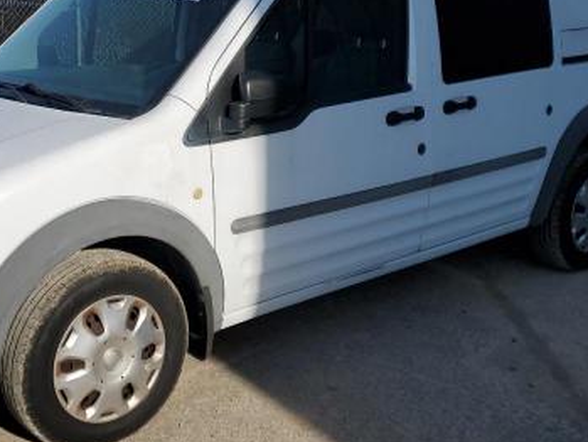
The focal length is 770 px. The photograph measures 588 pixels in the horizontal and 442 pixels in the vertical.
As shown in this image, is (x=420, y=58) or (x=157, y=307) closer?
(x=157, y=307)

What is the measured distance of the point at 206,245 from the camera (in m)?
2.91

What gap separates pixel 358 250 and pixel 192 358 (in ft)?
2.94

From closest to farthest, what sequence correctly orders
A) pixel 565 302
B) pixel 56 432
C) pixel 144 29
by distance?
pixel 56 432, pixel 144 29, pixel 565 302

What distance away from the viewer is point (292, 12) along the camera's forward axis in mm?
3063

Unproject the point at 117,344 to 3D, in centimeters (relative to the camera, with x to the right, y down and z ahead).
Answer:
(-63, 44, 276)

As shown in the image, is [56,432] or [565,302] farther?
[565,302]

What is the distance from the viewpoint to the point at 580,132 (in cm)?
434

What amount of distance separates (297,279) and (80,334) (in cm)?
100

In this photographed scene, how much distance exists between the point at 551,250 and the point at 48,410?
307 cm

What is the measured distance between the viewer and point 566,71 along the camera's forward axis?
4220mm

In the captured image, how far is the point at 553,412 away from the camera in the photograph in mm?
3264

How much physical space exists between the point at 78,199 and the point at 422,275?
8.46ft

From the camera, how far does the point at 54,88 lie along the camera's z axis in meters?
3.12

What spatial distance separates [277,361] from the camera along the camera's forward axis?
11.7 ft

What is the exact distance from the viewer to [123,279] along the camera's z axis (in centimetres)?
270

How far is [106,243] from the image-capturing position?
2745 millimetres

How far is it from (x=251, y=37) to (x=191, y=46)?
24cm

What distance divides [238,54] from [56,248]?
994 mm

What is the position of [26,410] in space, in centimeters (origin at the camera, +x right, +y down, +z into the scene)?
(-91, 64, 261)

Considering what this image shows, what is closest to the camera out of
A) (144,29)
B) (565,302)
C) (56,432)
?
(56,432)

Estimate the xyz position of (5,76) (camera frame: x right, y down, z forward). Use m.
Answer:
(-1.32, -0.65, 3.38)

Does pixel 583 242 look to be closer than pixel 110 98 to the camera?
No
